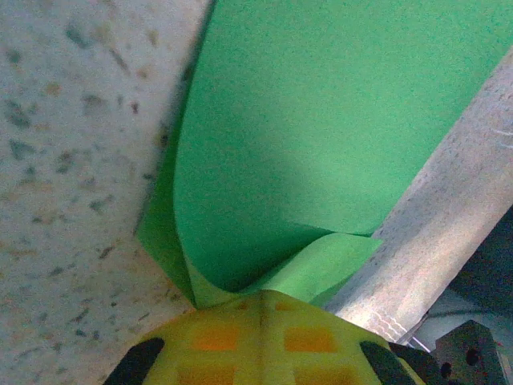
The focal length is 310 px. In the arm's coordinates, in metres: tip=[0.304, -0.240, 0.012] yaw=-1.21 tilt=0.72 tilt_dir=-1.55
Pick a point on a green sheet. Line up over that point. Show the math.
Green sheet: pixel (321, 103)
Spot straight below the gripper: (255, 300)
Error right in the picture ≈ 0.017 m
Error up in the picture ≈ 0.059 m
Picture right, in the arm's axes = (cos(yaw), sin(yaw)) = (cos(-1.21), sin(-1.21)) = (0.353, -0.936)
Picture up, in the arm's axes = (-sin(yaw), cos(yaw)) = (0.936, 0.353)
Move = error right × picture right + error up × picture up = 0.017 × (0.353, -0.936) + 0.059 × (0.936, 0.353) = (0.061, 0.005) m
New position = tip + move = (0.304, -0.240) + (0.061, 0.005) = (0.365, -0.235) m
Length of the move = √(0.061² + 0.005²) = 0.061 m
Lined up already (within 0.02 m)? 0.061 ≥ 0.02, so no
